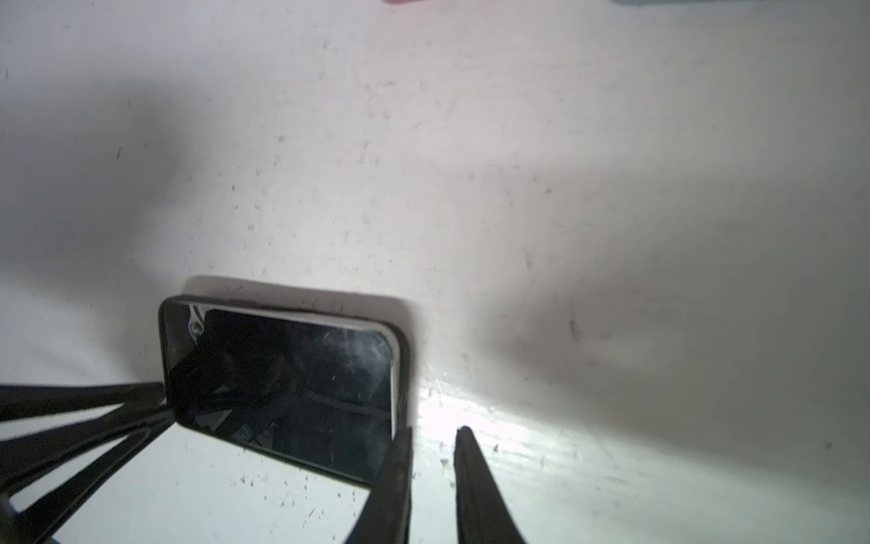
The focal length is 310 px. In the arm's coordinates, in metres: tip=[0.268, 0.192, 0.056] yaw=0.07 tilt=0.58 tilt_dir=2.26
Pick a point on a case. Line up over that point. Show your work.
Case: at (403, 372)
Spot straight below the gripper: (465, 389)
Gap right in the image ≈ -0.029 m
Gap up in the image ≈ 0.004 m
Image right, in the arm's axes = (cos(yaw), sin(yaw)) = (cos(0.07), sin(0.07)) = (0.998, 0.070)
Image up, in the arm's axes = (-sin(yaw), cos(yaw)) = (-0.070, 0.998)
Move = gap right × image right + gap up × image up = -0.029 × (0.998, 0.070) + 0.004 × (-0.070, 0.998) = (-0.029, 0.002) m
New position = tip + move = (0.268, 0.192) + (-0.029, 0.002) = (0.239, 0.194) m
Distance to move = √((-0.029)² + 0.002²) = 0.029 m
Lined up before moving (within 0.02 m)? 0.029 ≥ 0.02, so no
